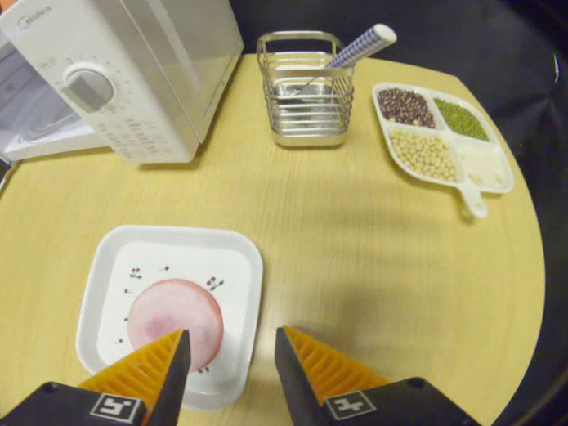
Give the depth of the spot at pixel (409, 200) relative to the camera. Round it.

The depth is 21 cm.

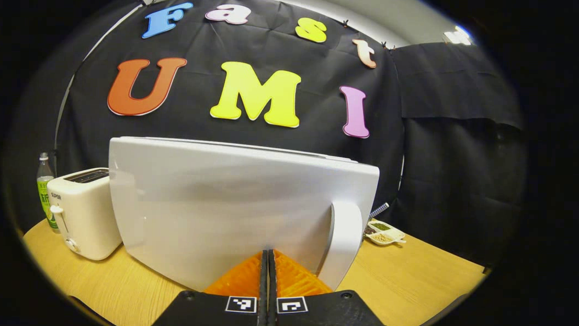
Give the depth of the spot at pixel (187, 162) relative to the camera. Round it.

The depth is 13 cm.

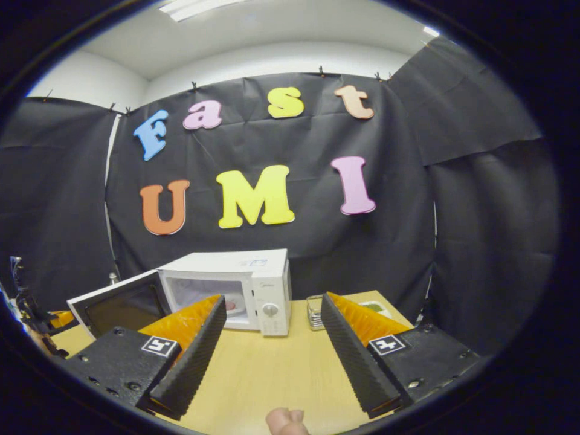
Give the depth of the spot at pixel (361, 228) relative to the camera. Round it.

The depth is 87 cm.

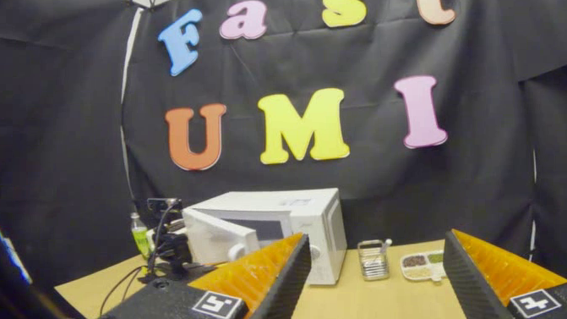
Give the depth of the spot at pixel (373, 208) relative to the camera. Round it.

The depth is 97 cm.

